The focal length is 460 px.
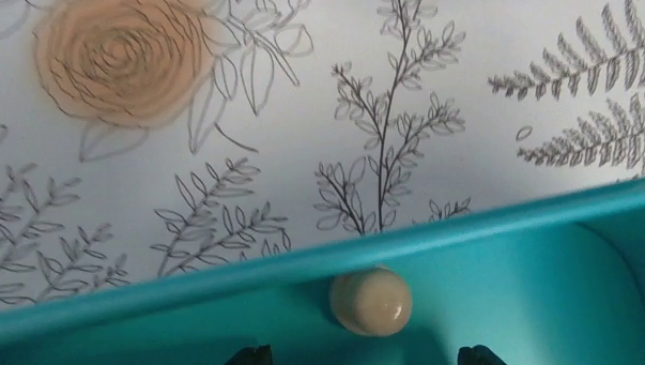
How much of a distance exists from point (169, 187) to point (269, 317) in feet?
0.123

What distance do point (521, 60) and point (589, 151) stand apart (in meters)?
0.030

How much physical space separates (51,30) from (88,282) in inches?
2.41

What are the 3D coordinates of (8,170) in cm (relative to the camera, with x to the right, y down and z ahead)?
(-7.0, -0.2, 10.9)

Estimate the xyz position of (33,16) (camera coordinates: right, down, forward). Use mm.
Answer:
(-69, -40, 118)

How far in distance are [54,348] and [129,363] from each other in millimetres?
16

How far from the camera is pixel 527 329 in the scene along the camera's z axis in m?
0.103

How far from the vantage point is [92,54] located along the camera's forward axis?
0.116 meters

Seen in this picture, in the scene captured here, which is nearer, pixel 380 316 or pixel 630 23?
pixel 380 316

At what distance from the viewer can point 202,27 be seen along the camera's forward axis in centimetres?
11.9

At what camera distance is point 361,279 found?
0.315 feet

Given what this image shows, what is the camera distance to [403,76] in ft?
0.387

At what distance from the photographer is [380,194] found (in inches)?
4.36

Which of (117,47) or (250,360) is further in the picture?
(117,47)

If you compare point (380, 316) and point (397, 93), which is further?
point (397, 93)

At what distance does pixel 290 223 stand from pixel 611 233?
0.250 feet

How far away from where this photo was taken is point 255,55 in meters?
0.118

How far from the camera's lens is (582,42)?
0.123 meters

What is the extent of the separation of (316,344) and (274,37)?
0.075 m

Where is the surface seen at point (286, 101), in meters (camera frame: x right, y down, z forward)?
(-0.009, -0.020, 0.115)

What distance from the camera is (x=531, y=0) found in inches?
4.91
